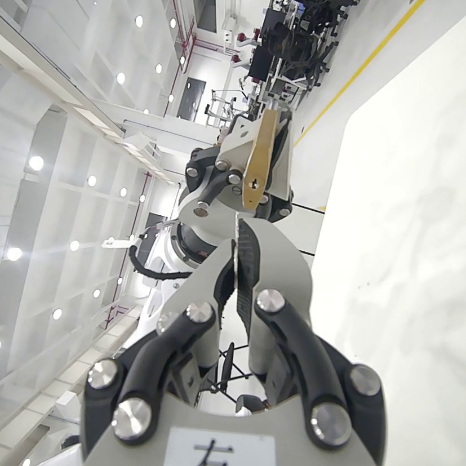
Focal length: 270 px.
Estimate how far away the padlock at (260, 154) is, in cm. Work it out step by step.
Physical span: about 5.7 cm
Endpoints: (247, 208), (272, 109)
Span in pixels = sqrt((272 - 247)^2 + (208 - 109)^2) = 102 px
Depth = focal length * physical span / span in pixels = 270 * 5.7 / 102 = 15.1 cm
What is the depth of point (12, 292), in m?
4.23
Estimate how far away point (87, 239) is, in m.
5.69
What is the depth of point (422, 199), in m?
0.31
